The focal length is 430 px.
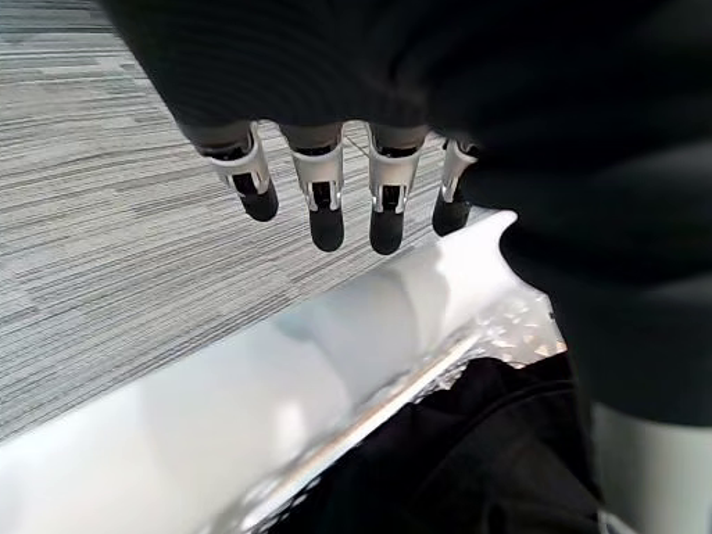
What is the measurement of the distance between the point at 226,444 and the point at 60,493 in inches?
1.52

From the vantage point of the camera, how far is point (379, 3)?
0.185 feet

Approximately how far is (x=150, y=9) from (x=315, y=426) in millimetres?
109

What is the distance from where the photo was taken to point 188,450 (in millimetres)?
115

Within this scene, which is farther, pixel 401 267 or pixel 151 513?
pixel 401 267

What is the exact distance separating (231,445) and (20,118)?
41.17 inches

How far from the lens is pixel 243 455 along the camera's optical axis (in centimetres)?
12.0

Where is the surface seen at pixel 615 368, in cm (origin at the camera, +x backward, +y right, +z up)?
(-6.0, 3.7, -1.4)

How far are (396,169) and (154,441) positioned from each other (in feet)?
0.341

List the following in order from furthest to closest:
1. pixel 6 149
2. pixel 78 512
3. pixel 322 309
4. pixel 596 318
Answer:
pixel 6 149
pixel 322 309
pixel 78 512
pixel 596 318

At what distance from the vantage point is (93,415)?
0.383ft

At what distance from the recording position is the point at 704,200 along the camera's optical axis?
0.047 meters

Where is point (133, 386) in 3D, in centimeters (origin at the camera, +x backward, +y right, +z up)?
(-12.4, -6.3, -3.4)

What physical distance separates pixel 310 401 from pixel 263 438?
0.058 ft

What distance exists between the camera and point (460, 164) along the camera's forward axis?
0.403ft

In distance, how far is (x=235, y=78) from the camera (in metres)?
0.075

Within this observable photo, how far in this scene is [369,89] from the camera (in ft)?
0.245

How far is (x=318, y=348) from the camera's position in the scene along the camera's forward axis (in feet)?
0.465

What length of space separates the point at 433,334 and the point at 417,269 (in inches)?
1.06

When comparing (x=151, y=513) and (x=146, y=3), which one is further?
(x=151, y=513)

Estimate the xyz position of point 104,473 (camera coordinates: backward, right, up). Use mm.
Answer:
(-107, -62, -52)

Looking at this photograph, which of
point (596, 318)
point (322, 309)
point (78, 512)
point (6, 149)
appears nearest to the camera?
point (596, 318)

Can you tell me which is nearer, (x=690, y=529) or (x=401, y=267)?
(x=690, y=529)
